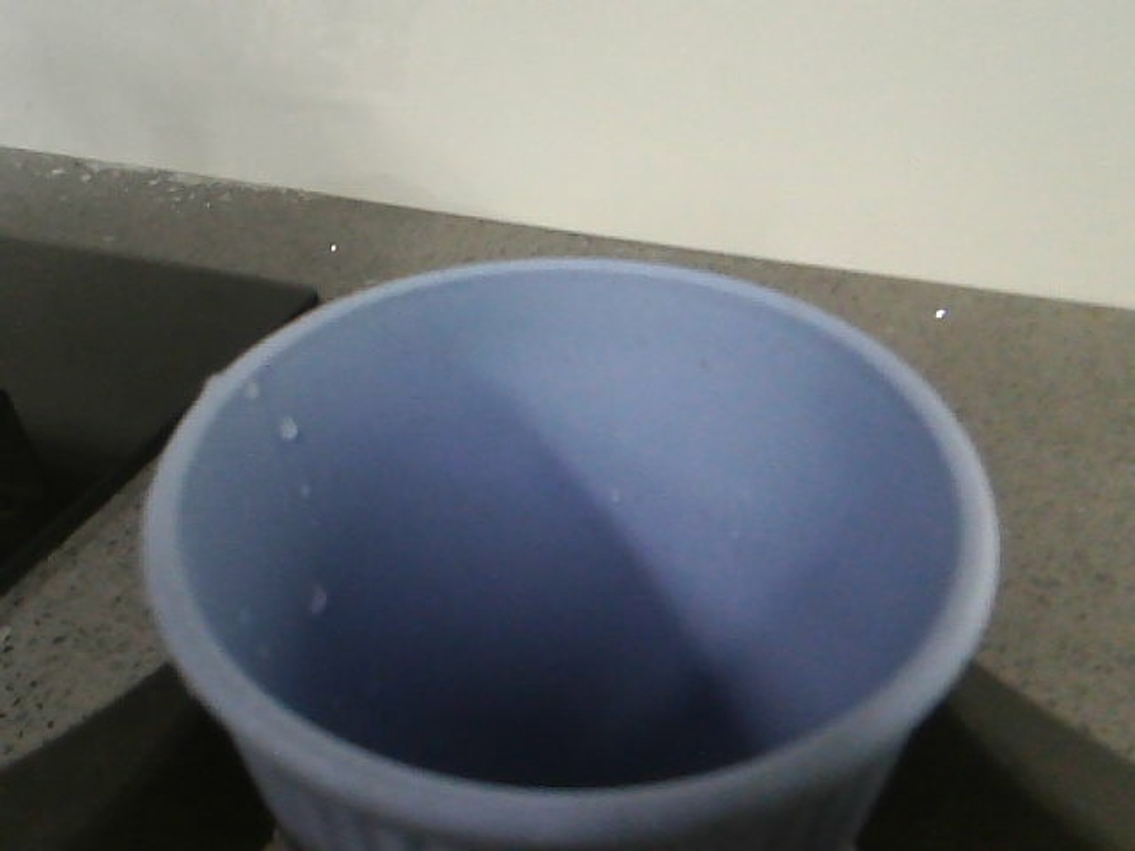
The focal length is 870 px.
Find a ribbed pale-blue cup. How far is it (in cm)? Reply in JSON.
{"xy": [568, 534], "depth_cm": 13.7}
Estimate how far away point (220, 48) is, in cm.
43.8
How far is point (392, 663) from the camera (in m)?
0.128
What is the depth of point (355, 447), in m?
0.115
